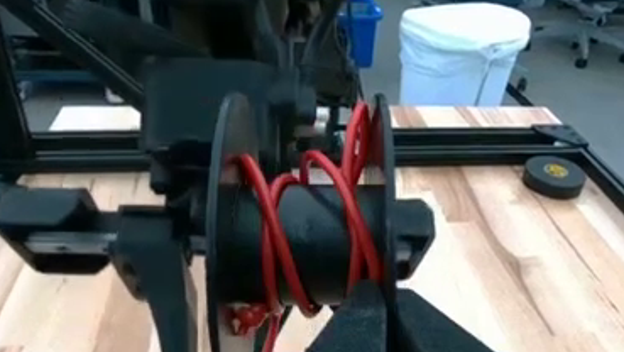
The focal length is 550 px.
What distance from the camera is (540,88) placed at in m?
2.988

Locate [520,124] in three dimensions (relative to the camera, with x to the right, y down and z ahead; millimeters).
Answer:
(315, -77, 821)

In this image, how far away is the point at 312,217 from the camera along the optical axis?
0.140 m

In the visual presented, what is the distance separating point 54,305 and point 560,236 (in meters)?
0.526

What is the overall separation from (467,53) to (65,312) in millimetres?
1510

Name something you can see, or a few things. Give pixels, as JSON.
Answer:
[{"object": "reel", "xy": [301, 237]}]

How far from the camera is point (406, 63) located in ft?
6.103

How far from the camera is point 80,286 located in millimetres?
511

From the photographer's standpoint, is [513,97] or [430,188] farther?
[513,97]

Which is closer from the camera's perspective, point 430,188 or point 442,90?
point 430,188

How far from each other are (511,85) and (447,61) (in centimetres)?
143.7

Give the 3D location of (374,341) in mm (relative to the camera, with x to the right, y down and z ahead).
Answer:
(9, 24, 78)

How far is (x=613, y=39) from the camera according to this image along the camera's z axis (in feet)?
11.083

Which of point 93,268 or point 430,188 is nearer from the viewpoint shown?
point 93,268

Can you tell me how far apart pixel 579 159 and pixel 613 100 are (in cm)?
252.3

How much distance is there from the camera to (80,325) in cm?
47.1

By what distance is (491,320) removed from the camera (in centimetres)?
49.1

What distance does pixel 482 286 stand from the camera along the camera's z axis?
0.529m
